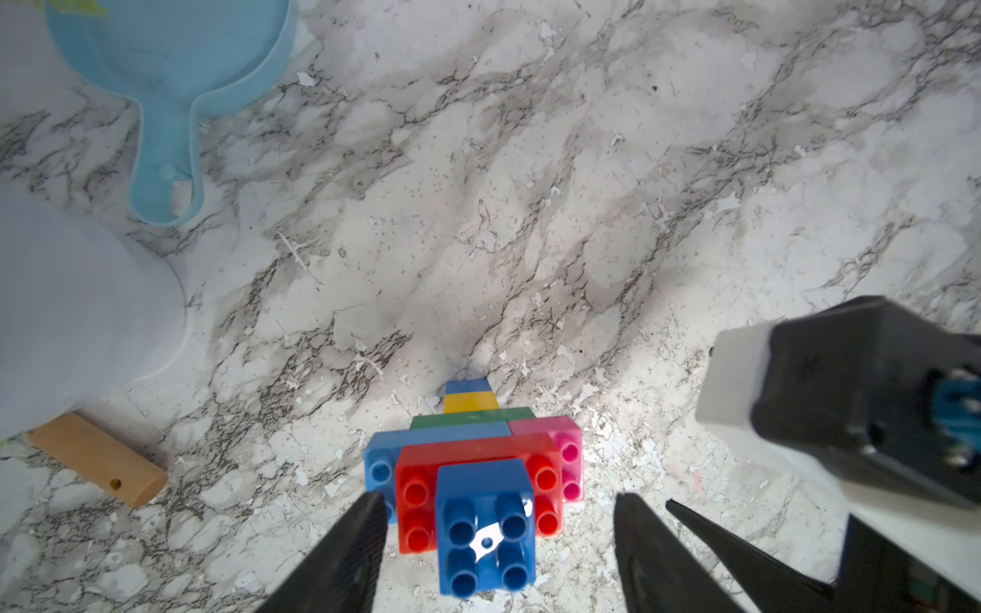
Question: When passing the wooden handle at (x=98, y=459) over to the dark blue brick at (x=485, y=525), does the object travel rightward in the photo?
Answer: yes

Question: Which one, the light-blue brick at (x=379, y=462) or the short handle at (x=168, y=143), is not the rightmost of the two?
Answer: the short handle

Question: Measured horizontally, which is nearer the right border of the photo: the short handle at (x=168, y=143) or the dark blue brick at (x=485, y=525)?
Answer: the dark blue brick

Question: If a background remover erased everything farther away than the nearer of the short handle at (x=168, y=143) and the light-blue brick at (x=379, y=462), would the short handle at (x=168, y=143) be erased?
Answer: yes

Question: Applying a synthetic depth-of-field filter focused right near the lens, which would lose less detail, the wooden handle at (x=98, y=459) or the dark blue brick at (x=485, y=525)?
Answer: the dark blue brick

